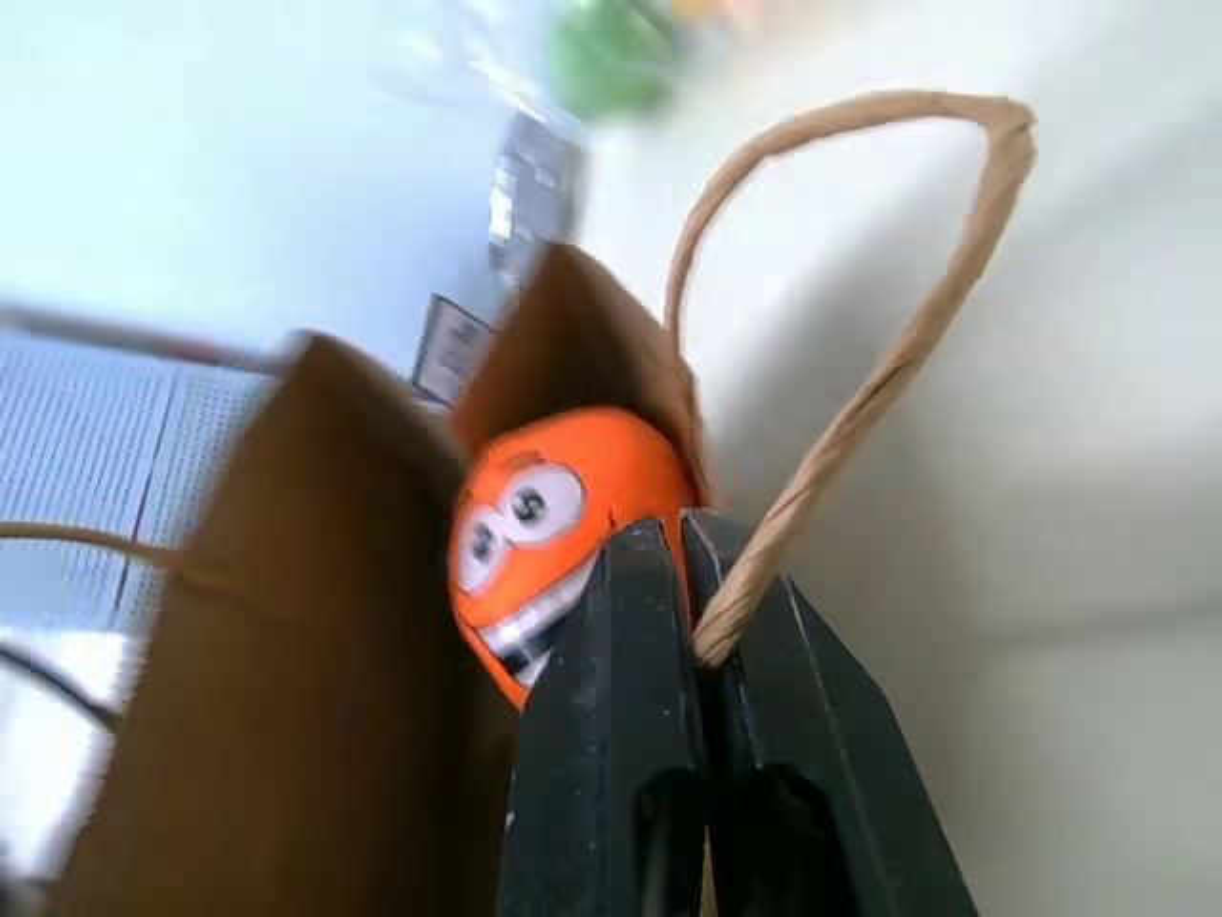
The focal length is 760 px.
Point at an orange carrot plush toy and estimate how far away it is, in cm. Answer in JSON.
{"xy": [558, 486], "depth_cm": 13.9}
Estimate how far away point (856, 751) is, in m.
0.060
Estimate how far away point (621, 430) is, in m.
0.146
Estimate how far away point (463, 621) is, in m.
0.149
